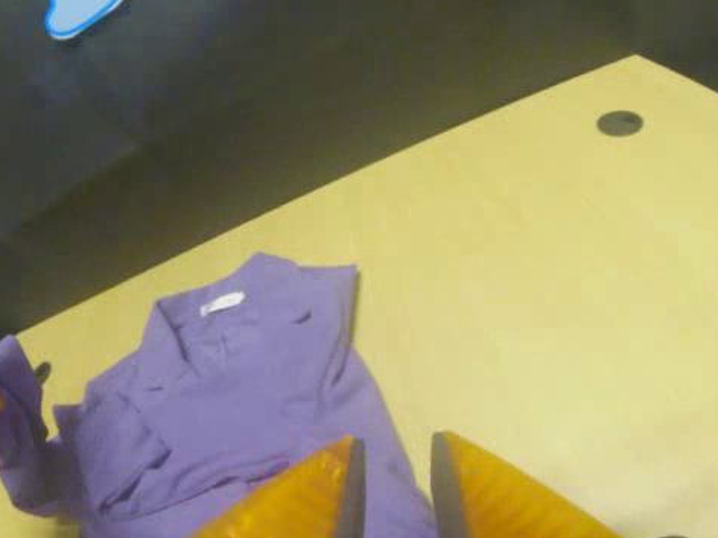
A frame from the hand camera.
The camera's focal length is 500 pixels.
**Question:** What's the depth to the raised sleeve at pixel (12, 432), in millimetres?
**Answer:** 352 mm

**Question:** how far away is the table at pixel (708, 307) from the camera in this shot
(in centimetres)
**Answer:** 28.8 cm

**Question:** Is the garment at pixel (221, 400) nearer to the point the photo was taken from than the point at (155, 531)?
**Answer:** no

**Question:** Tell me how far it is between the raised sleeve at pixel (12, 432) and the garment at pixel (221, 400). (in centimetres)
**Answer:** 21.8 cm

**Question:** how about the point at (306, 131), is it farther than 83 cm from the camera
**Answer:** no

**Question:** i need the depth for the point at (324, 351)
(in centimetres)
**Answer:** 41.6 cm

